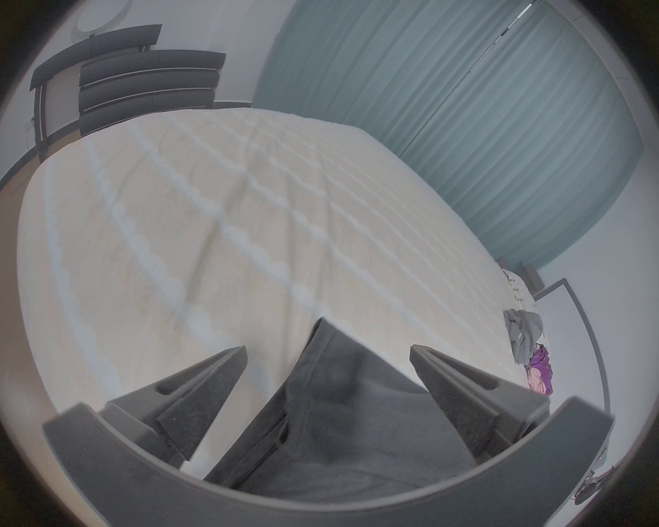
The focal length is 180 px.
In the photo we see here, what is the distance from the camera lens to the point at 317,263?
0.629 ft

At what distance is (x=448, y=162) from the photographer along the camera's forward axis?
108.7 centimetres

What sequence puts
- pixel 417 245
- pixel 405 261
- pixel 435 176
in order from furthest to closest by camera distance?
pixel 435 176, pixel 417 245, pixel 405 261

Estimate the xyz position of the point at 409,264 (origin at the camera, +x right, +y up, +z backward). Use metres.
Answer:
(0.138, -0.001, -0.290)

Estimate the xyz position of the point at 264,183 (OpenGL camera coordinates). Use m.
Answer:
(-0.086, 0.108, -0.221)

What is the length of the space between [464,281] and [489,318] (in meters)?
0.146

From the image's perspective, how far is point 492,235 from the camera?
3.989 feet

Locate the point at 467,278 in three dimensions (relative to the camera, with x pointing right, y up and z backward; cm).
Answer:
(39.6, -4.1, -42.6)

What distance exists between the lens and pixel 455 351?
23.1cm

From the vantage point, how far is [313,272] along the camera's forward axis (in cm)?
18.2

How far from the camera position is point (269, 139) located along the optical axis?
305 mm

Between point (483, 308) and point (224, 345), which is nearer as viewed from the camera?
point (224, 345)

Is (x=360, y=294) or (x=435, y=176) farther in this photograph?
(x=435, y=176)

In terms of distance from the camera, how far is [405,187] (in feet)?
1.915

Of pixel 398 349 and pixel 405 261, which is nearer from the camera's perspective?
pixel 398 349

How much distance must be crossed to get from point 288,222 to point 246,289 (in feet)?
0.311

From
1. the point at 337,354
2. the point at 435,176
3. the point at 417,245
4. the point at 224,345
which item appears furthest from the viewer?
the point at 435,176

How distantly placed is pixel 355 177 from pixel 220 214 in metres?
0.315

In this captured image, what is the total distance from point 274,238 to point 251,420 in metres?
0.158

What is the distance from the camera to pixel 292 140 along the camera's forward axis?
351 mm

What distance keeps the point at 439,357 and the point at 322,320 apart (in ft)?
0.342

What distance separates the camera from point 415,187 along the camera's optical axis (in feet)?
2.244

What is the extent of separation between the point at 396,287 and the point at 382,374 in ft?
0.395
